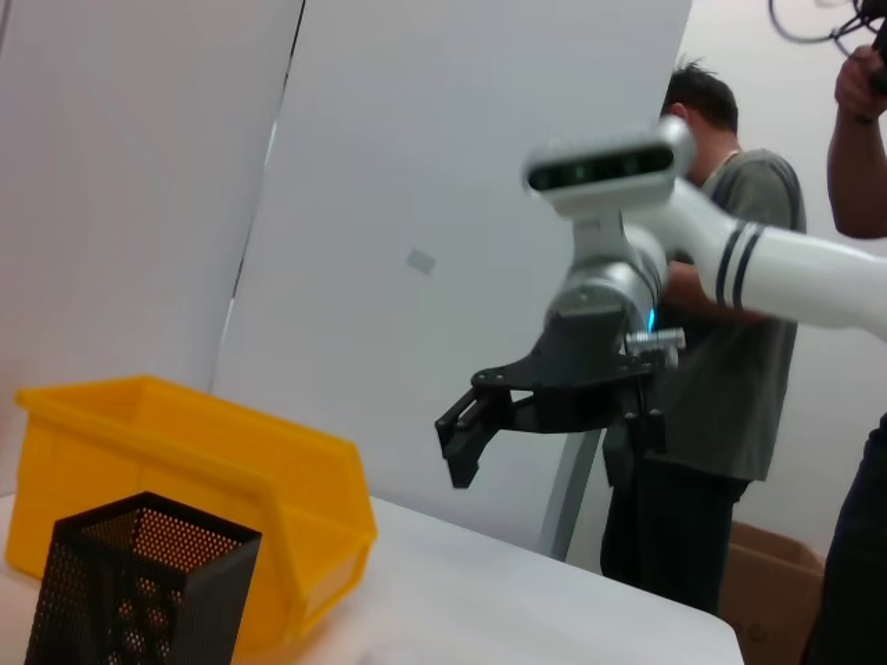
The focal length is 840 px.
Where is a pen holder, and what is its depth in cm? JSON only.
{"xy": [146, 581], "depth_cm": 37.5}
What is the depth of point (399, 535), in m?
0.815
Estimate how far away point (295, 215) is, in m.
0.938
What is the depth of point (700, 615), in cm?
81.5
